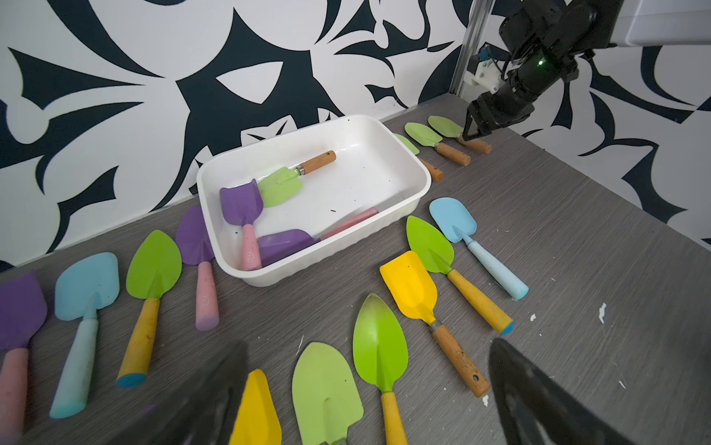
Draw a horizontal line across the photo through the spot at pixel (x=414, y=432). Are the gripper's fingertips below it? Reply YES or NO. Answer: NO
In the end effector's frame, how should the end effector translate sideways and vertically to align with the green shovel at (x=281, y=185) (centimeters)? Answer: Left: 15.4 centimeters; down: 7.8 centimeters
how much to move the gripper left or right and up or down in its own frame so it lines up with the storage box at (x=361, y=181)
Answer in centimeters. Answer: Left: 0.1 centimeters; down: 8.6 centimeters
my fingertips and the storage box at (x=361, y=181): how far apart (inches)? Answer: Approximately 16.9 inches
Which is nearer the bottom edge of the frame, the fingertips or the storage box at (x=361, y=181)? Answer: The fingertips
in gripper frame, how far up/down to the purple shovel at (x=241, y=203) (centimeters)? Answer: Down: 9.1 centimeters
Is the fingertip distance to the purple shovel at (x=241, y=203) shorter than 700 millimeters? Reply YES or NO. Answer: YES
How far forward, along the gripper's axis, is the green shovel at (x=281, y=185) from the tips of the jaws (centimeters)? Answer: Approximately 38.0 centimeters
